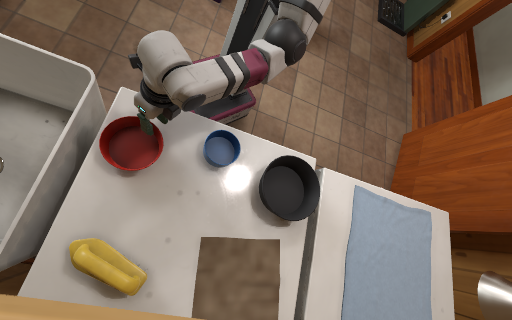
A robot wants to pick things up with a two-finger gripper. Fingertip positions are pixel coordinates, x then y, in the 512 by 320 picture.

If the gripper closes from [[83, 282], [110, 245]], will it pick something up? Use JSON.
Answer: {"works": true}

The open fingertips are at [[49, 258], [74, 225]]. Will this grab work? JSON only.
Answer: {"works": false, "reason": "misses"}

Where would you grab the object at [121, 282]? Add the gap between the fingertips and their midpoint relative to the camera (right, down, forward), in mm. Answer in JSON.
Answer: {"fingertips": [[84, 281], [117, 249]], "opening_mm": 71, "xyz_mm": [-298, 204, 448]}

